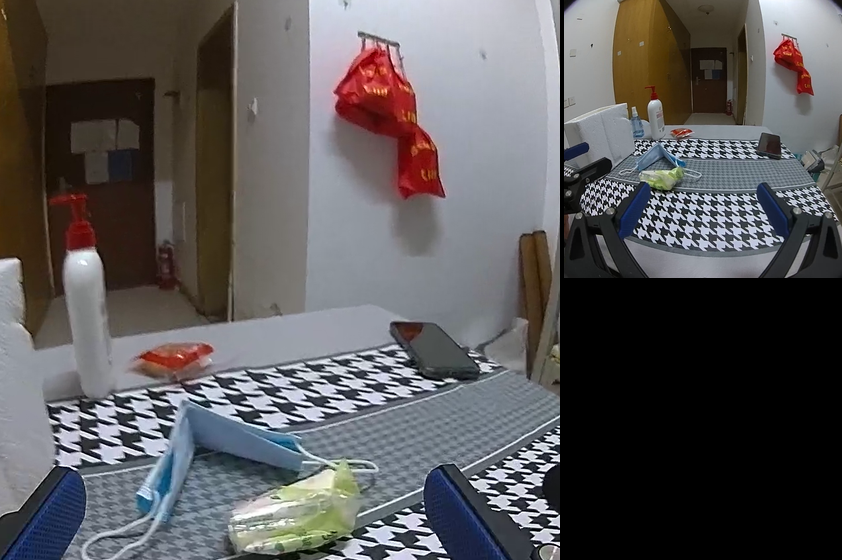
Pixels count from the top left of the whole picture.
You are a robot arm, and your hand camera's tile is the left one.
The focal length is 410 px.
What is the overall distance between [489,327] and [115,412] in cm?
212.8

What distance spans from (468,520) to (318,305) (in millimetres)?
1462

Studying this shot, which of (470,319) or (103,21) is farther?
(103,21)

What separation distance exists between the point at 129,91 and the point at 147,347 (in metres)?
3.658

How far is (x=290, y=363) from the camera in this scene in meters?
0.462

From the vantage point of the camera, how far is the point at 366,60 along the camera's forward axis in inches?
52.59

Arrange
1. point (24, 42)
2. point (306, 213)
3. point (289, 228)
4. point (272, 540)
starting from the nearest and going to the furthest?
1. point (272, 540)
2. point (306, 213)
3. point (289, 228)
4. point (24, 42)

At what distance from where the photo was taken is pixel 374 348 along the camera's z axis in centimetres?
51.3

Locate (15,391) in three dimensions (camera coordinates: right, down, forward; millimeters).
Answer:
(-165, 63, 207)

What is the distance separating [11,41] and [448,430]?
271.1 cm

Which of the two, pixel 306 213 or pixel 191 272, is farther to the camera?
pixel 191 272

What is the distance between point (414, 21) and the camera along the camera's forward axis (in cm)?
144.5

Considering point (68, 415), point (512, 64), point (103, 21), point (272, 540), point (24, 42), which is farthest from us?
point (103, 21)

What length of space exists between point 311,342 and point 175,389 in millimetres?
201

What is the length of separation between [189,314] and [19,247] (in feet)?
4.500

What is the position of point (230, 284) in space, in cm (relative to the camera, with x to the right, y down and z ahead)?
(-27.0, 2.3, 226.7)

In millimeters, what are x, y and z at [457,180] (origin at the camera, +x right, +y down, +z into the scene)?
(803, -476, 1699)

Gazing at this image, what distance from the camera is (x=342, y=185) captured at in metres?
1.467

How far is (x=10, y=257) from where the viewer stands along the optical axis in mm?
1959

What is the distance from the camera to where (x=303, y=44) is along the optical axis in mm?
1348

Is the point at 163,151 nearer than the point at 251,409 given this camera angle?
No

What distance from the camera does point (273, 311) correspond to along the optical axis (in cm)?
178.2

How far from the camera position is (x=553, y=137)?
1936mm
